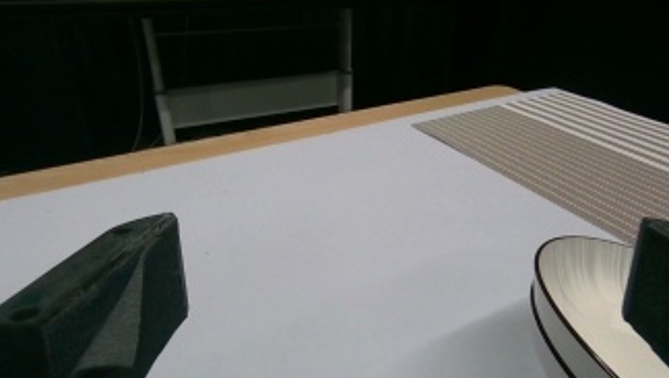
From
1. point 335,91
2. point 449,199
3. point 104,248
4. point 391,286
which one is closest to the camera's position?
point 104,248

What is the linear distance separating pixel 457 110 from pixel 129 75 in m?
1.340

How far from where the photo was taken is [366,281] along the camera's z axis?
0.956 ft

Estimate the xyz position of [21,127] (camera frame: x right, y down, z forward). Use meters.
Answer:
(-0.991, -0.195, 1.471)

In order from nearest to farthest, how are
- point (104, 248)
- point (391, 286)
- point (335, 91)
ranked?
point (104, 248)
point (391, 286)
point (335, 91)

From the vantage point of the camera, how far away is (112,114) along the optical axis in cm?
158.2

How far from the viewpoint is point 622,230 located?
342mm

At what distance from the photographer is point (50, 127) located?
1.495 metres

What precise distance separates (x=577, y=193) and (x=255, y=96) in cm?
149.6

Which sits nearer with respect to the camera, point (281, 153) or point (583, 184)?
point (583, 184)

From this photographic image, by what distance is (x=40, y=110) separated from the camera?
4.813 feet

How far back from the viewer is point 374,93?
6.416 feet

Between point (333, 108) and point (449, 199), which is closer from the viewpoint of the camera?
point (449, 199)

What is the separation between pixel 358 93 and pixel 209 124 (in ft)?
2.063

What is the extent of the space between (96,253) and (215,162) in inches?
15.42

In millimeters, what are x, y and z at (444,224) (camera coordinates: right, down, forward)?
(88, 28, 351)

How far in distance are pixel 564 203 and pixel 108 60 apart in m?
1.547

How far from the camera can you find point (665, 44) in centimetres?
80.8

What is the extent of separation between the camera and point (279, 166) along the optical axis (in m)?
0.442

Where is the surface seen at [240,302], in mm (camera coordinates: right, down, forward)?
(-57, 70, 275)

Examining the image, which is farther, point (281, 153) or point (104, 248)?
point (281, 153)

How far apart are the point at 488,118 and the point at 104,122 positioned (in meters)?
1.423

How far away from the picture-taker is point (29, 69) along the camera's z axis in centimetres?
141.4
